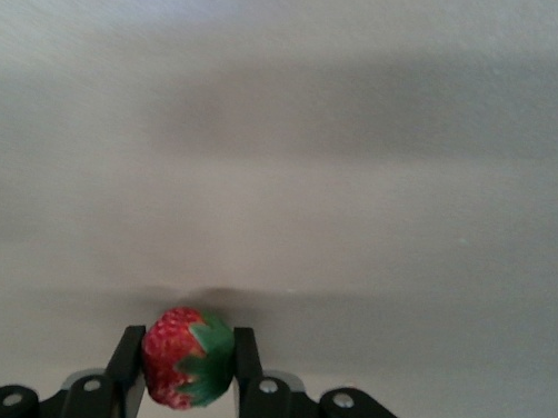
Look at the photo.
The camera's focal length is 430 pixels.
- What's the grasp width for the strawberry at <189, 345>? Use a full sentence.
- The physical width of the strawberry at <189, 345> comes out to 2.9 cm.
